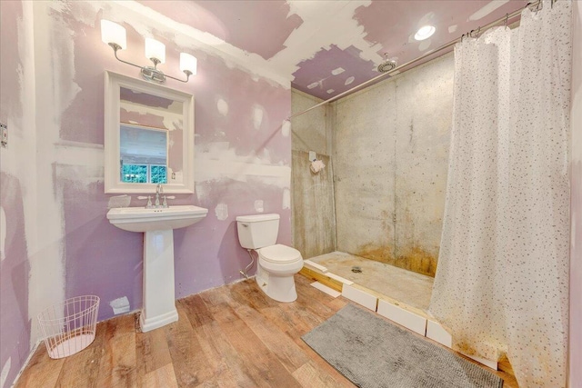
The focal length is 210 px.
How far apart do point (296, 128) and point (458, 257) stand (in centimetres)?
221

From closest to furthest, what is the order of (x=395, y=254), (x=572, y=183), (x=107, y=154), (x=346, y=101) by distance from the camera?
(x=572, y=183)
(x=107, y=154)
(x=395, y=254)
(x=346, y=101)

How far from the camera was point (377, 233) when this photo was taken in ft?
8.91

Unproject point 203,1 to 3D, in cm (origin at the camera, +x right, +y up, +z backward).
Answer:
(-63, 139, -148)

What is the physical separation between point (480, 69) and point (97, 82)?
2.51 meters

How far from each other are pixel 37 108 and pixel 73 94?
206 mm

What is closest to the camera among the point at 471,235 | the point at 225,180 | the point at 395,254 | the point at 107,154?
the point at 471,235

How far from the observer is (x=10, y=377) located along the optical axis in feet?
3.23

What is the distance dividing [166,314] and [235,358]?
2.16ft

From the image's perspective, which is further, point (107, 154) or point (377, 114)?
point (377, 114)

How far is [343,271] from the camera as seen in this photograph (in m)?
2.40

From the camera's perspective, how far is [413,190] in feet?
7.87

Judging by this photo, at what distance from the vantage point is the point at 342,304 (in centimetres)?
175

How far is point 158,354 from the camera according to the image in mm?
1222

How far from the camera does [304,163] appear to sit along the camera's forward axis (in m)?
2.87

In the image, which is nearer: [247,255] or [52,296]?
[52,296]

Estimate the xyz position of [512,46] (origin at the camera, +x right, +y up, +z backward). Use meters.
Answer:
(1.16, 0.77, -1.07)

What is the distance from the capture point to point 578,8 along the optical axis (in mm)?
813

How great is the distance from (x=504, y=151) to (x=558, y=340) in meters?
0.91

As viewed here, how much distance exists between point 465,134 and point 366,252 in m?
1.91

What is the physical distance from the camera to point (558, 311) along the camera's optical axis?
0.89 meters

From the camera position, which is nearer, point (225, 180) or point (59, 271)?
point (59, 271)

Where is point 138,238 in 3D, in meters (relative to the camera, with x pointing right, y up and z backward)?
(-1.20, -0.35, -1.61)
